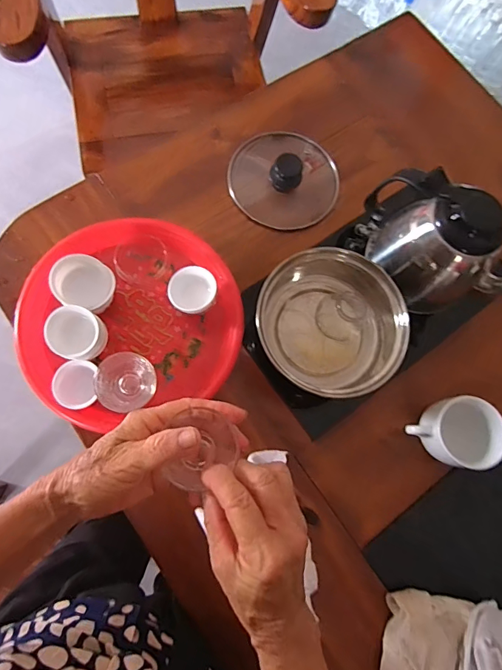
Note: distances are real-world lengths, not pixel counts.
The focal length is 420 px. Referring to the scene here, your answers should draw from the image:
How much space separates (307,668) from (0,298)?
1.606ft

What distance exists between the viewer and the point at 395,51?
2.164ft

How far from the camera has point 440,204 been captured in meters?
0.441

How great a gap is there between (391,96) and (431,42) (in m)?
0.135

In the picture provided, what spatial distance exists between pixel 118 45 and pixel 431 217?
0.974m

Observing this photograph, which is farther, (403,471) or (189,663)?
(403,471)

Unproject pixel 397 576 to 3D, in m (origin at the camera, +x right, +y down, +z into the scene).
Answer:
(0.160, 0.264, 0.478)

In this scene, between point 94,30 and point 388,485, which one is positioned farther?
point 94,30

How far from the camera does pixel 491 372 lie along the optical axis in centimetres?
53.6

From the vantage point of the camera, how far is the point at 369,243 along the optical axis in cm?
55.2

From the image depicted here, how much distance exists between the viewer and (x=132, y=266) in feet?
1.727

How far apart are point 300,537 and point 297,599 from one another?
4.6 cm

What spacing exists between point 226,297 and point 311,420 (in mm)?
208

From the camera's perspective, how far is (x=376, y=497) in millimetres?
498

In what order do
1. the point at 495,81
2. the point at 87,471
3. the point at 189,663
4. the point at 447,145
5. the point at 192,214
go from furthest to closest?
the point at 495,81
the point at 447,145
the point at 192,214
the point at 189,663
the point at 87,471

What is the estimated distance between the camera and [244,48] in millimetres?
1062

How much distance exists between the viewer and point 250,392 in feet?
1.723

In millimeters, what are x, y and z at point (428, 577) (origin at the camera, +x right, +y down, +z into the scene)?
(194, 266, 479)

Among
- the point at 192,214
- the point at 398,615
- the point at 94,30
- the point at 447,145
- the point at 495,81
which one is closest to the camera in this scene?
the point at 398,615

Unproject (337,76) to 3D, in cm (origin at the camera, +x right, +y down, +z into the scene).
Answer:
(13.3, -40.1, 64.1)

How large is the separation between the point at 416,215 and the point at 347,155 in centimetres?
19.1

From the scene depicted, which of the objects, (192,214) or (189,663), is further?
(192,214)

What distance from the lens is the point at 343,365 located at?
0.497 metres
